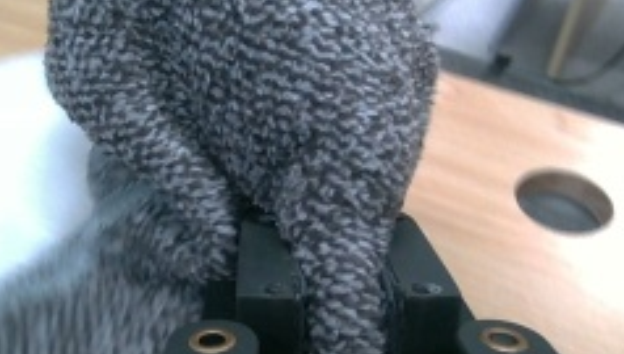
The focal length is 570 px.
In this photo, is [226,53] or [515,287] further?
[515,287]

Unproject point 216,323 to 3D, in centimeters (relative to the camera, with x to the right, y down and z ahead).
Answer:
(-1.2, 1.9, 7.2)

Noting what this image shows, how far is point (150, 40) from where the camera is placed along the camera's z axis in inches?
3.66

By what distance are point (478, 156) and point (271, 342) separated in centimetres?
28.9

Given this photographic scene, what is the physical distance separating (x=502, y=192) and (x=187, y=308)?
0.844ft

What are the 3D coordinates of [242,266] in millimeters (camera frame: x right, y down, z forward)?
(-10, 13, 81)

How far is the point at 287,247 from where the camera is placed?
0.284ft

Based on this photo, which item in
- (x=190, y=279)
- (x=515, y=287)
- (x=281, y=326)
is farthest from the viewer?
(x=515, y=287)

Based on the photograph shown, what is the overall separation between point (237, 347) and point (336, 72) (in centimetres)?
4.3

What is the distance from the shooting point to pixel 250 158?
0.300 ft

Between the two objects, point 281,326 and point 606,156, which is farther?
point 606,156

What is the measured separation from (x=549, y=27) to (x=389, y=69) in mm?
1846

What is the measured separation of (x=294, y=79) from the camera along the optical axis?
8.7 centimetres

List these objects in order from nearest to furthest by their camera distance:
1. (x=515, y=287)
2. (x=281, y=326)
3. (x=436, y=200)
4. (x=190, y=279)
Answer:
(x=281, y=326) < (x=190, y=279) < (x=515, y=287) < (x=436, y=200)

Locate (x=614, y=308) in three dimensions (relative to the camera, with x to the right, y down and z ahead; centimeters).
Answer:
(13.8, 6.0, 26.4)

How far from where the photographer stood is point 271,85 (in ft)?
0.287

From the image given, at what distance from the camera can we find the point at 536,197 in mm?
326

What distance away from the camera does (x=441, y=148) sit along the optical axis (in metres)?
0.348

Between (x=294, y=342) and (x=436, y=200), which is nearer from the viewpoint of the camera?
(x=294, y=342)

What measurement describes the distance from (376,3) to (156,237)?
0.054 metres

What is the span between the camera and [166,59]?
0.093 metres

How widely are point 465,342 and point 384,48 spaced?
4.7 centimetres

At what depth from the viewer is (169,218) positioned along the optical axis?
0.096 m
